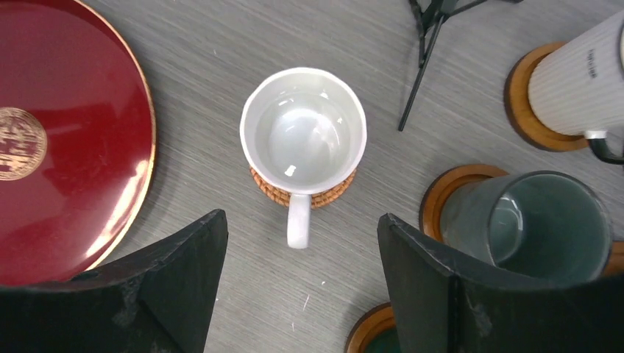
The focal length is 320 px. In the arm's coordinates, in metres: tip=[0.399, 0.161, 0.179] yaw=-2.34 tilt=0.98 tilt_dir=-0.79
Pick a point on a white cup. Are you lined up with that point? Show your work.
White cup: pixel (304, 119)
Where the gripper would land, going straight down: (299, 217)
Error right in the picture ≈ 0.005 m
Error up in the picture ≈ 0.090 m
Picture right, in the arm's axes = (cos(yaw), sin(yaw)) = (cos(-2.34), sin(-2.34)) = (-0.696, -0.718)
Picture up, in the arm's axes = (-sin(yaw), cos(yaw)) = (0.718, -0.696)
Move = error right × picture right + error up × picture up = 0.005 × (-0.696, -0.718) + 0.090 × (0.718, -0.696) = (0.061, -0.066) m
Goal = tip + move = (0.399, 0.161) + (0.061, -0.066) = (0.460, 0.095) m
Length of the move = √(0.061² + (-0.066)²) = 0.090 m
Lined up (within 0.02 m)? 0.090 ≥ 0.02, so no
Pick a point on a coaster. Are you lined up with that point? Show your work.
Coaster: pixel (538, 135)
Where the gripper would land, going straight down: (299, 217)
Error right in the picture ≈ 0.233 m
Error up in the picture ≈ 0.078 m
Picture right, in the arm's axes = (cos(yaw), sin(yaw)) = (cos(-2.34), sin(-2.34)) = (-0.696, -0.718)
Picture up, in the arm's axes = (-sin(yaw), cos(yaw)) = (0.718, -0.696)
Move = error right × picture right + error up × picture up = 0.233 × (-0.696, -0.718) + 0.078 × (0.718, -0.696) = (-0.106, -0.222) m
Goal = tip + move = (0.399, 0.161) + (-0.106, -0.222) = (0.293, -0.061) m
Length of the move = √((-0.106)² + (-0.222)²) = 0.246 m
Lined up (within 0.02 m)? 0.246 ≥ 0.02, so no
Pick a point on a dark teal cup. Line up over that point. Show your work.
Dark teal cup: pixel (525, 220)
Where the gripper would land, going straight down: (299, 217)
Error right in the picture ≈ 0.211 m
Error up in the picture ≈ -0.005 m
Picture right, in the arm's axes = (cos(yaw), sin(yaw)) = (cos(-2.34), sin(-2.34)) = (-0.696, -0.718)
Picture up, in the arm's axes = (-sin(yaw), cos(yaw)) = (0.718, -0.696)
Move = error right × picture right + error up × picture up = 0.211 × (-0.696, -0.718) + (-0.005) × (0.718, -0.696) = (-0.150, -0.148) m
Goal = tip + move = (0.399, 0.161) + (-0.150, -0.148) = (0.249, 0.013) m
Length of the move = √((-0.150)² + (-0.148)²) = 0.211 m
Lined up already (within 0.02 m)? 0.211 ≥ 0.02, so no
